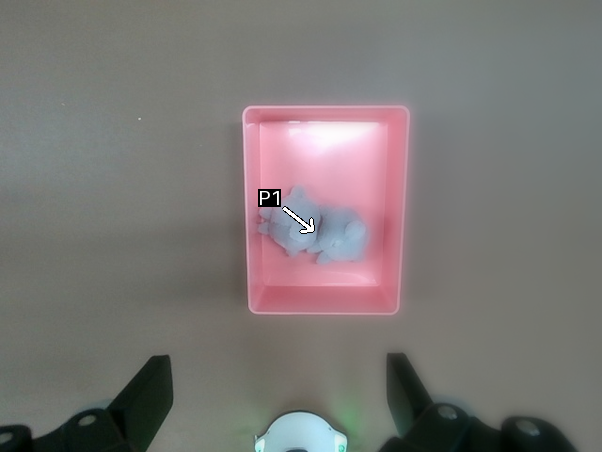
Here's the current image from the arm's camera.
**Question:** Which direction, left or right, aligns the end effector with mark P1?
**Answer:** right

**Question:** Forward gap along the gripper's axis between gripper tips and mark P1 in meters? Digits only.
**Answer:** 0.427

